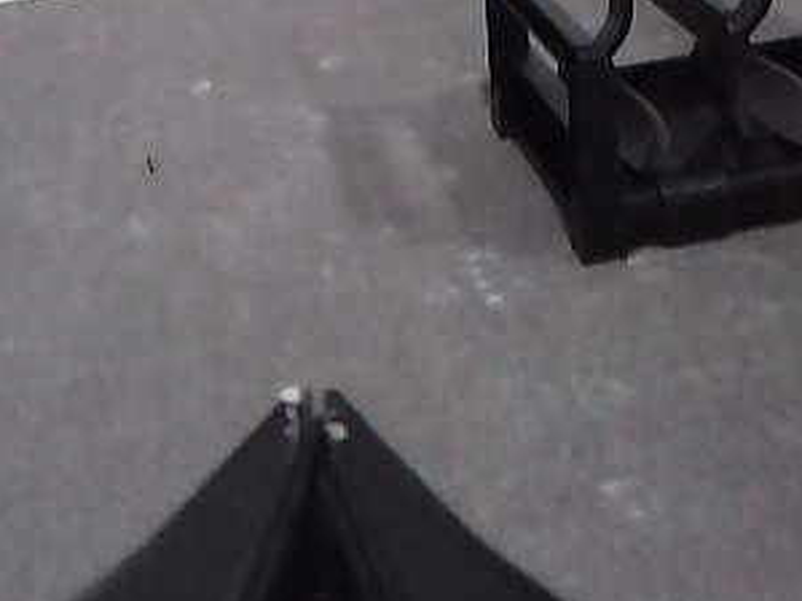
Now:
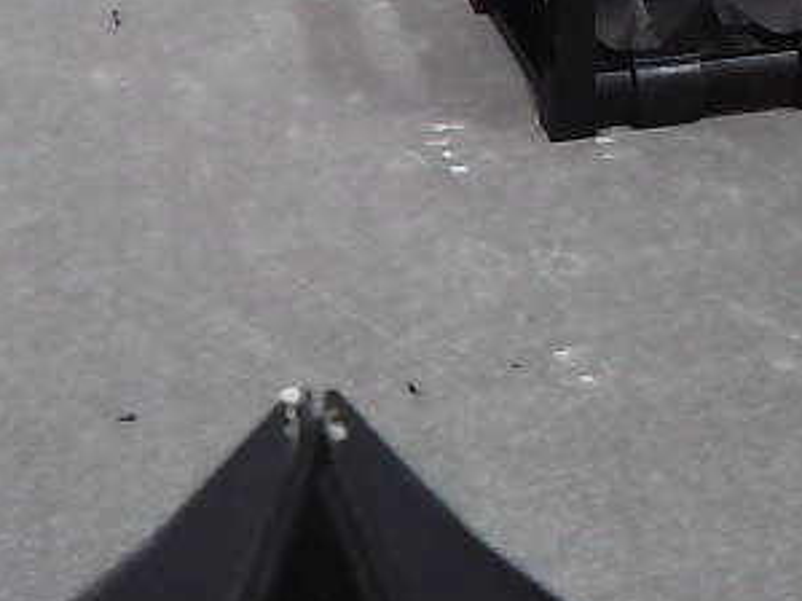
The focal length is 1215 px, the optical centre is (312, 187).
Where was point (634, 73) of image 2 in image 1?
[659, 192]
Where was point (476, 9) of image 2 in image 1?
[500, 135]
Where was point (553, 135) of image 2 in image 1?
[585, 259]
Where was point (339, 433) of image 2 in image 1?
on the gripper
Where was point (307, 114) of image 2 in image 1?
[340, 251]
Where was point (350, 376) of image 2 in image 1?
hidden
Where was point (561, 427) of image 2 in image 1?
[613, 565]
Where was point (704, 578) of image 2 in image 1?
out of view
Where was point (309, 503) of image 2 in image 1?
on the gripper
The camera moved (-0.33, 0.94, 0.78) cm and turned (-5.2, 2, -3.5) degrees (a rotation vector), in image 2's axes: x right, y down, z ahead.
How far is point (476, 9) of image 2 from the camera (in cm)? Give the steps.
In image 1: (500, 135)
Lens distortion: small
Without the rotation = (500, 135) rotated by (5.2, -2, 3.5) degrees = (464, 35)
Shift in y = 35 − 9 = 26 px
Pixels from centre = 35 − 187 = -152 px
Depth = (focal length × move down − pixels from centre × move ahead) / shift = (1215 × 0.94 − (-152) × 0.78) / 26 = (1142.1 − (-118.56)) / 26 = 1260.66 / 26 = 48.5 cm
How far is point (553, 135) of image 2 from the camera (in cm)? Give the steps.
In image 1: (585, 259)
Lens distortion: small
Without the rotation = (585, 259) rotated by (5.2, -2, 3.5) degrees = (539, 164)
Shift in y = 164 − 135 = 29 px
Pixels from centre = 164 − 187 = -23 px
Depth = (focal length × move down − pixels from centre × move ahead) / shift = (1215 × 0.94 − (-23) × 0.78) / 29 = (1142.1 − (-17.94)) / 29 = 1160.04 / 29 = 40.0 cm
